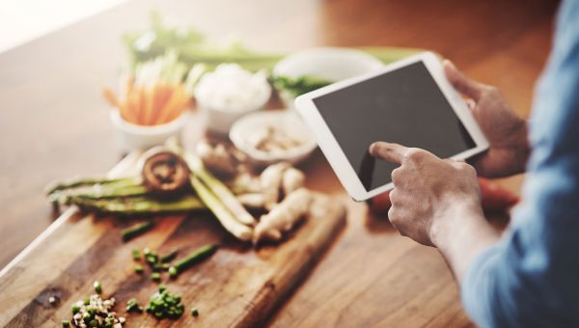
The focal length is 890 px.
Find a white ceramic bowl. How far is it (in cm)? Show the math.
Position in the image: (324, 66)
Opposite edges: (273, 73), (377, 59)
Size in the image = sqrt((377 - 273)**2 + (73 - 59)**2) = 105 px
True size ~ 15.9 cm
Distance from the camera = focal length * true size / size in the image = 890 * 15.9 / 105 = 134.8 cm
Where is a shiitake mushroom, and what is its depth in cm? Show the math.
Position in the image: (164, 171)
Opposite edges: (143, 157), (186, 184)
Size in the image = sqrt((186 - 143)**2 + (184 - 157)**2) = 51 px
True size ~ 6.7 cm
Distance from the camera = focal length * true size / size in the image = 890 * 6.7 / 51 = 116.9 cm
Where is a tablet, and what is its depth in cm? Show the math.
Position in the image: (388, 118)
Opposite edges: (315, 133), (467, 108)
Size in the image = sqrt((467 - 315)**2 + (133 - 108)**2) = 154 px
True size ~ 18.5 cm
Distance from the camera = focal length * true size / size in the image = 890 * 18.5 / 154 = 106.9 cm
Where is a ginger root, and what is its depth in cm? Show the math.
Position in the image: (283, 216)
Opposite edges: (253, 241), (311, 193)
Size in the image = sqrt((311 - 253)**2 + (241 - 193)**2) = 75 px
True size ~ 9.5 cm
Distance from the camera = focal length * true size / size in the image = 890 * 9.5 / 75 = 112.7 cm
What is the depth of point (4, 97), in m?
1.319
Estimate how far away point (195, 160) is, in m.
1.206
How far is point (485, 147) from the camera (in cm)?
107.4
